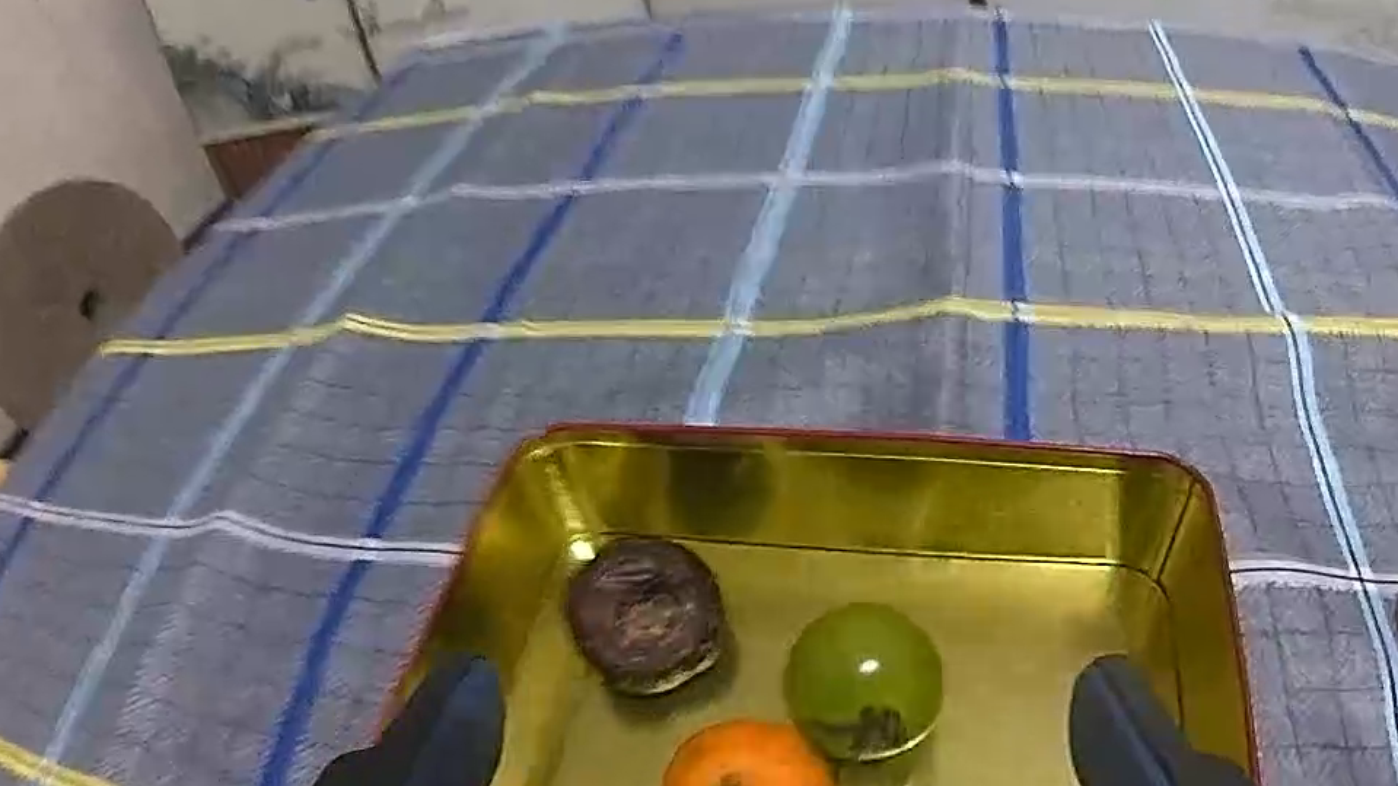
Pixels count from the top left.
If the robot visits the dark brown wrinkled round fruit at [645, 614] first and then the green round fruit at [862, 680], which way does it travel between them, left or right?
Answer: right
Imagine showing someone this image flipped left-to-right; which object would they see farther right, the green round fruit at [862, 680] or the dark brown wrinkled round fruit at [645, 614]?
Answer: the dark brown wrinkled round fruit
